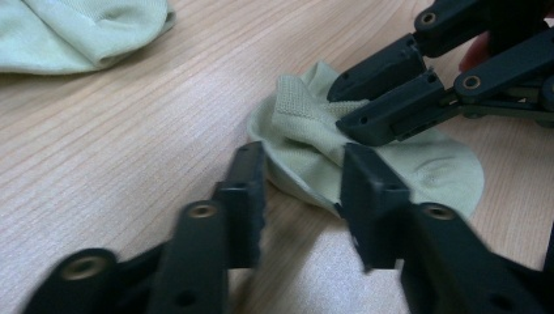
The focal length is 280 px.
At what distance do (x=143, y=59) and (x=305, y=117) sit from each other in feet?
0.285

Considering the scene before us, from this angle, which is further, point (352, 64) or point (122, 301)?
point (352, 64)

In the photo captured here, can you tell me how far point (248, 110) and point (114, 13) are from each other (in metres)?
0.072

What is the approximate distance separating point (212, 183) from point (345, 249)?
0.193 feet

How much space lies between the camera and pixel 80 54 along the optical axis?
11.9 cm

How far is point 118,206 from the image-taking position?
101 mm

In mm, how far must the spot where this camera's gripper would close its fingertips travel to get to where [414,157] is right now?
53

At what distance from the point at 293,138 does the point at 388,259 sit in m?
0.048

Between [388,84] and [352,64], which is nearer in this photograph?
[388,84]

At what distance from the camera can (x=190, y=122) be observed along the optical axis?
12.3 cm

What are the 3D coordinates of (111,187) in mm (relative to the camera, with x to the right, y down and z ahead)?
(-61, 11, 103)

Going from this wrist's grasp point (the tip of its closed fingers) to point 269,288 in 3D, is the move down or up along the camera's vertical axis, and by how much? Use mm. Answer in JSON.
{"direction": "down", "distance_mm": 39}

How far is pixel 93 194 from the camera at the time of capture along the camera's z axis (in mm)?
101

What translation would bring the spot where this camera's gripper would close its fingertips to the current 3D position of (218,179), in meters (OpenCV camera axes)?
(-0.033, 0.002, 0.000)

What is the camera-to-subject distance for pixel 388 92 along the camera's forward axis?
0.110 meters

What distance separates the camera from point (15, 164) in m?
0.100

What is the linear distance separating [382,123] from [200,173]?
2.94 inches

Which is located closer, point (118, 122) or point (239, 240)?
point (239, 240)

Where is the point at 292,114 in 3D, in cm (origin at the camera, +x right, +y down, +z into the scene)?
(0.5, -1.4, 9.5)

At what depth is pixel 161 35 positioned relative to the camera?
0.463ft

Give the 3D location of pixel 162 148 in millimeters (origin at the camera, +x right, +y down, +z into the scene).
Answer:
(-46, -4, 114)

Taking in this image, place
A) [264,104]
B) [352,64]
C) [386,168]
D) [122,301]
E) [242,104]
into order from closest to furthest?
[122,301] < [386,168] < [264,104] < [242,104] < [352,64]

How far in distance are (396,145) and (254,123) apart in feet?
0.213

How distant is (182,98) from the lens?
5.01 inches

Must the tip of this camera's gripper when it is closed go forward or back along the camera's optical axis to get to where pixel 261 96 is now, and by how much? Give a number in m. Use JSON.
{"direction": "forward", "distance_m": 0.025}

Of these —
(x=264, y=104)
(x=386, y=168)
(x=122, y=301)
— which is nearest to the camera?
(x=122, y=301)

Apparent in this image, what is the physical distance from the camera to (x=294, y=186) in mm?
97
